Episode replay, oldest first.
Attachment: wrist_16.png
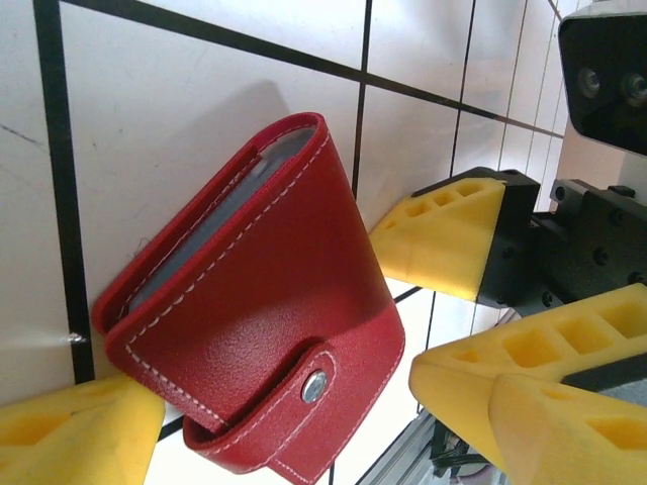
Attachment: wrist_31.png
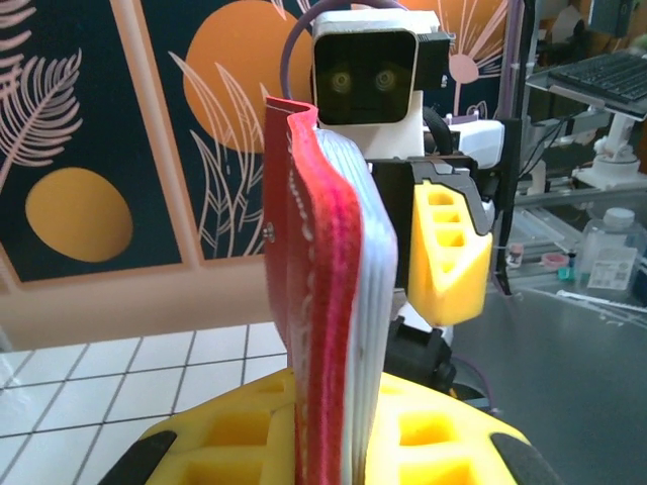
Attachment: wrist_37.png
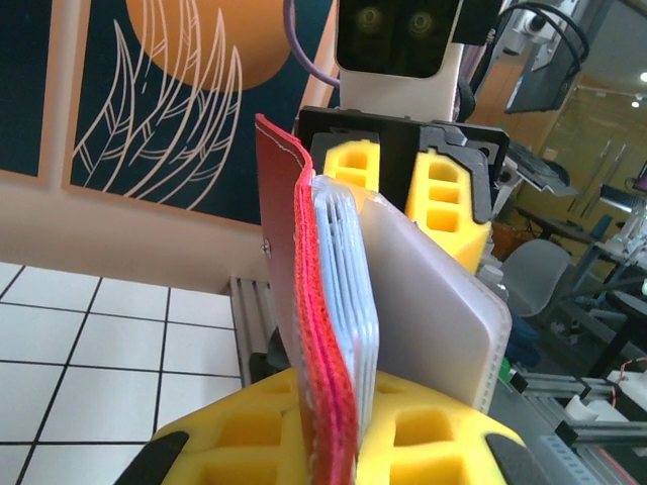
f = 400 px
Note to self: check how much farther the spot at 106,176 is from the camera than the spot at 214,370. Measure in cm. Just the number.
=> 9.8
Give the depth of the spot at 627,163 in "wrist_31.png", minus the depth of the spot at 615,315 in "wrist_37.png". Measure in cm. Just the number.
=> -195.9
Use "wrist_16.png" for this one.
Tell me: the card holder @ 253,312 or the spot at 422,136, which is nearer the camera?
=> card holder @ 253,312
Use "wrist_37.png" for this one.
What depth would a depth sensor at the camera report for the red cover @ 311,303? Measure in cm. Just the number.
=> 6.4
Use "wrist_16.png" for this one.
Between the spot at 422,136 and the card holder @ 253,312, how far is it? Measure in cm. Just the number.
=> 13.4
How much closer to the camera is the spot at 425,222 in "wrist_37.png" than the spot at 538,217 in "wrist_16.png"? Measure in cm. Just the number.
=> 5.0
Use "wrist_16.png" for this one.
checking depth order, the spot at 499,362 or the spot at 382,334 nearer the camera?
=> spot at 499,362
